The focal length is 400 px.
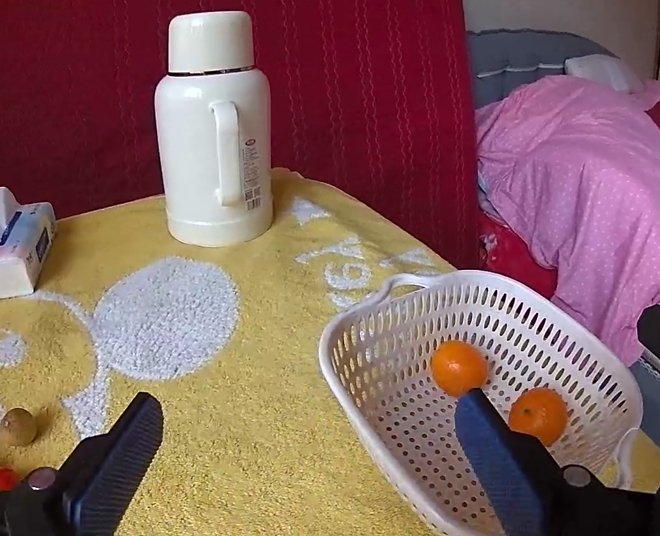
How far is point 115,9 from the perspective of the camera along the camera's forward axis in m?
0.66

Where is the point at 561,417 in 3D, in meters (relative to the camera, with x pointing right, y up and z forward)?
(0.142, -0.089, 0.202)

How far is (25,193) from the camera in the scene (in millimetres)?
701

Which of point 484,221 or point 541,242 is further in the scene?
point 484,221

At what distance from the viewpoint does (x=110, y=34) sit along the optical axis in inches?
26.66

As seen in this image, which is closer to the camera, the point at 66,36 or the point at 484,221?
the point at 66,36

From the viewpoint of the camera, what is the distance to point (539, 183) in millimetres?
1083

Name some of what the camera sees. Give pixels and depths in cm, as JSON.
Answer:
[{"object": "yellow towel", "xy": [247, 374], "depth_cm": 27.2}]

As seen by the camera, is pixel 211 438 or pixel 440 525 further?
pixel 211 438

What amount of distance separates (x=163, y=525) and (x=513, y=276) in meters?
1.21

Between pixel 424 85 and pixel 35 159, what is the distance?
3.349ft

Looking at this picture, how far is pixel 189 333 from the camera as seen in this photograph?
11.84 inches

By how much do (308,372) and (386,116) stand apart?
0.90 m

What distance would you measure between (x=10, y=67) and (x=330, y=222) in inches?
32.08

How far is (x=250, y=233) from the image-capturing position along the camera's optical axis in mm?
427

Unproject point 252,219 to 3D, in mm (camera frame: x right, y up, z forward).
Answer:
(-82, 52, 422)

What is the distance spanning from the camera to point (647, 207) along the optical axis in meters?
0.77

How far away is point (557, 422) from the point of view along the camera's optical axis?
0.657ft
